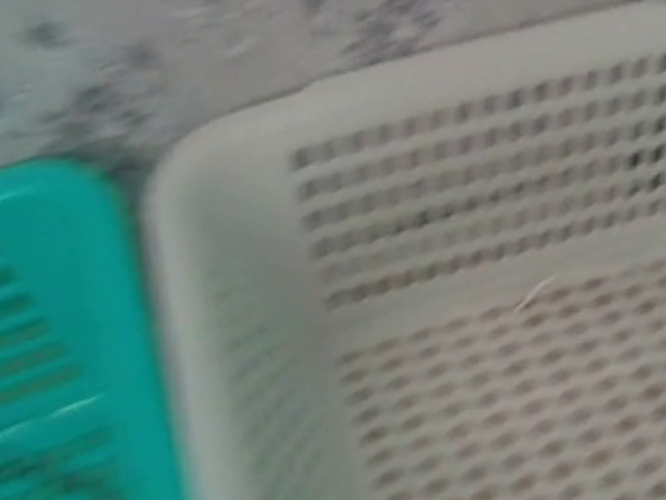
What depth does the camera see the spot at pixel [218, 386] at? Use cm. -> 24.4 cm.
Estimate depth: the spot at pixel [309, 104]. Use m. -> 0.305 m.
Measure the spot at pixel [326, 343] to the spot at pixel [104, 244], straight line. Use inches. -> 4.4 in.
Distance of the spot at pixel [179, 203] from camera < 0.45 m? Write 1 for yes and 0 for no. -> 1
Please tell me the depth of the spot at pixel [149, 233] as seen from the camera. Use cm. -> 28.0 cm.
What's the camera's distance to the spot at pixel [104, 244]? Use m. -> 0.278 m.
